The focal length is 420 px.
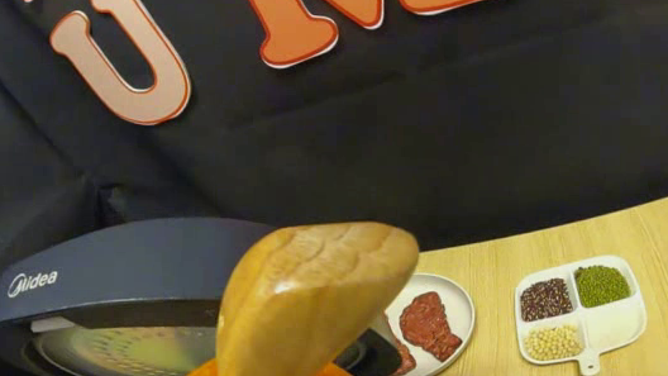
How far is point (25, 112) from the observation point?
27.07 inches

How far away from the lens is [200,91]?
584 millimetres

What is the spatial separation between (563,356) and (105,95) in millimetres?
826

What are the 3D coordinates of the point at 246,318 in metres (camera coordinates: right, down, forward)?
(-0.017, 0.031, 0.079)

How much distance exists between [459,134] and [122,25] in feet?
1.792

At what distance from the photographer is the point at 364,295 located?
0.261 feet

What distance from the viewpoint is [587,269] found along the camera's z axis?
0.443m

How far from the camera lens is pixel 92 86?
61.9cm

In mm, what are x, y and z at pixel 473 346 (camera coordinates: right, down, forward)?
(179, 218, 444)

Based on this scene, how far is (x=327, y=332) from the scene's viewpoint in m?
0.081

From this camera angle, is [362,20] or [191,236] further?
[362,20]

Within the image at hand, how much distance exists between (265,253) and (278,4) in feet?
1.574

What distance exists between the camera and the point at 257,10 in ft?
1.570

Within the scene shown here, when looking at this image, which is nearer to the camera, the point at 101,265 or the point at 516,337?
the point at 101,265

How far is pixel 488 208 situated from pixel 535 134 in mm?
151

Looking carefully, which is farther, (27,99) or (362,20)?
(27,99)

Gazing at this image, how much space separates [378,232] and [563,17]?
478 mm

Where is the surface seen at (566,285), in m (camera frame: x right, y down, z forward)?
(0.300, 0.141, 0.439)

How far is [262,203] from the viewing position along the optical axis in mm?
710

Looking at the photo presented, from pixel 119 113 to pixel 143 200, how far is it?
0.238 metres

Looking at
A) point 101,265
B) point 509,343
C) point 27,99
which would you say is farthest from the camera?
point 27,99

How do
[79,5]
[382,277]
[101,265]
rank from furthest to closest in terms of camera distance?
[79,5]
[101,265]
[382,277]

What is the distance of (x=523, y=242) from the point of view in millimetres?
558
